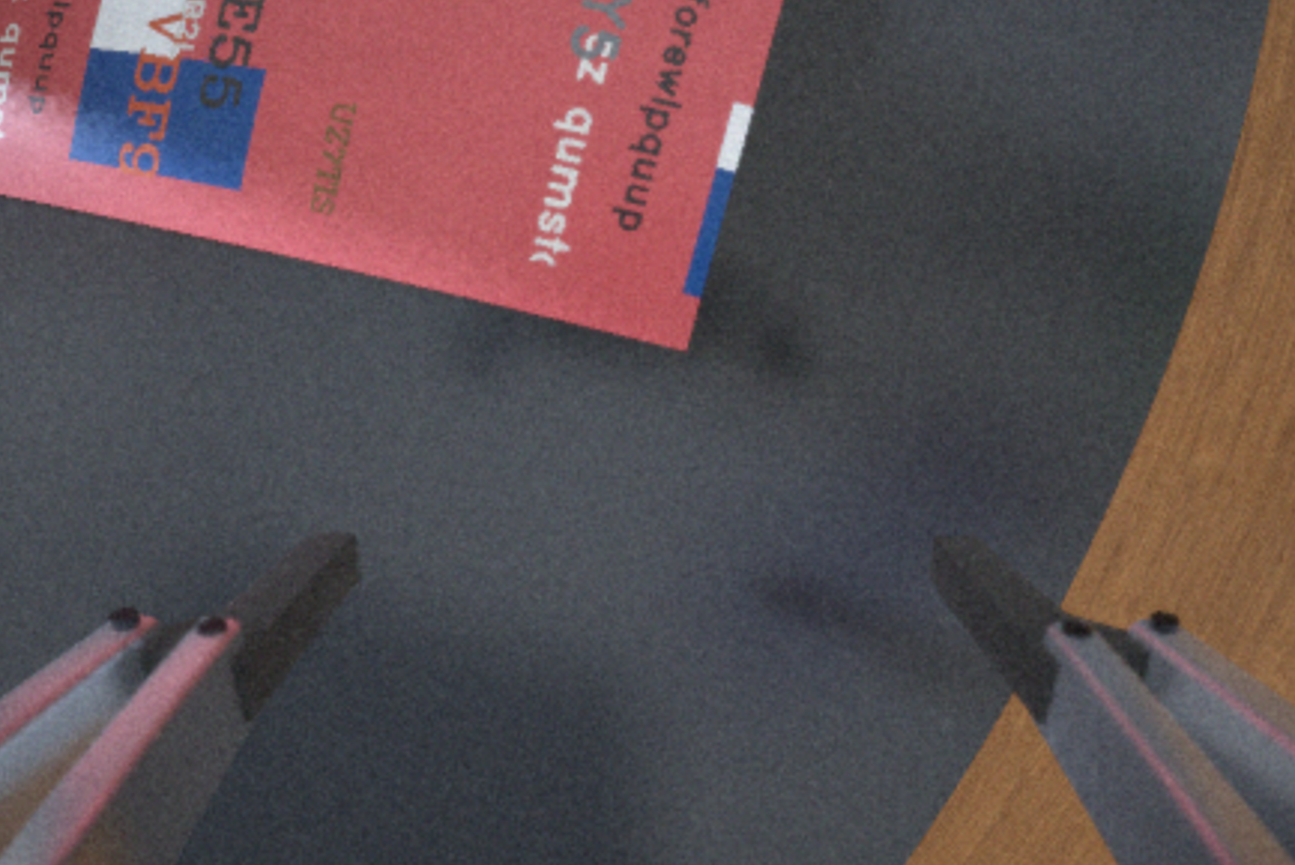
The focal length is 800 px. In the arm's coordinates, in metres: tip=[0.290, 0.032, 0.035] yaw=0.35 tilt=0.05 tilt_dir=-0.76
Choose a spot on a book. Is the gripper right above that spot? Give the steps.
Book: at (375, 67)
Going straight down, the gripper lands at: (638, 434)
Gap right in the image: about -0.060 m
Gap up in the image: about 0.092 m
Image right, in the arm's axes = (cos(yaw), sin(yaw)) = (cos(0.35), sin(0.35)) = (0.939, 0.343)
Image up, in the arm's axes = (-sin(yaw), cos(yaw)) = (-0.343, 0.939)
Move = gap right * image right + gap up * image up = -0.060 * (0.939, 0.343) + 0.092 * (-0.343, 0.939) = (-0.088, 0.066) m
Target = tip + move = (0.290, 0.032) + (-0.088, 0.066) = (0.202, 0.098) m
Length of the move = sqrt((-0.088)^2 + 0.066^2) = 0.110 m
Lined up (within 0.02 m)? 0.110 >= 0.02, so no
